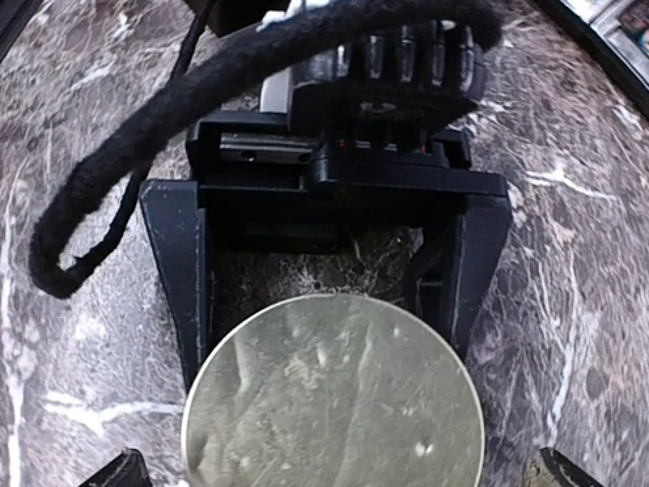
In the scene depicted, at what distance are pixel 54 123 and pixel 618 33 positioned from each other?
39.3cm

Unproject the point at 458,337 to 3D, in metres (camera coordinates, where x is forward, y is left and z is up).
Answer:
(0.140, -0.044, -0.030)

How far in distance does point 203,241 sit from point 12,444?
12.8 cm

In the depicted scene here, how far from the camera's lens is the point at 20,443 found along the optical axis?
0.481 feet

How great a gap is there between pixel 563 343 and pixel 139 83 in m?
0.270

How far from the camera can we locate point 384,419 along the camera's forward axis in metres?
0.112

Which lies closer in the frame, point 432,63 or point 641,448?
point 432,63

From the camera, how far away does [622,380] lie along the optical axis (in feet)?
0.631

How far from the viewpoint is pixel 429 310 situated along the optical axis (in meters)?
0.173

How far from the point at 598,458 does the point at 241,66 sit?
227 millimetres

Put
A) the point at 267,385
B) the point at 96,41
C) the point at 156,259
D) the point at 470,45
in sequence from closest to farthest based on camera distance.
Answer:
1. the point at 470,45
2. the point at 267,385
3. the point at 156,259
4. the point at 96,41

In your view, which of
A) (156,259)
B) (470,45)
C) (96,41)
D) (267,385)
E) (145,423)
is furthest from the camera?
(96,41)

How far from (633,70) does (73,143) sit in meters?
0.378

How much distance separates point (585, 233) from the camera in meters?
0.229

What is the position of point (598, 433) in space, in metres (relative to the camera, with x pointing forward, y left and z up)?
(0.179, -0.135, -0.094)

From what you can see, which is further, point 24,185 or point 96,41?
point 96,41

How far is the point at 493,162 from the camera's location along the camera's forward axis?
0.790ft

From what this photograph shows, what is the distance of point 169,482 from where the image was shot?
5.97 inches

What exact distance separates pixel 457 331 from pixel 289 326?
2.24 inches

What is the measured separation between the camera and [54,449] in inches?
5.85

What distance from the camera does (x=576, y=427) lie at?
0.180 metres

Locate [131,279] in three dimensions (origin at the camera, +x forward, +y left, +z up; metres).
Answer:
(0.185, 0.085, -0.016)

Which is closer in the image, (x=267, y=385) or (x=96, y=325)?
(x=267, y=385)
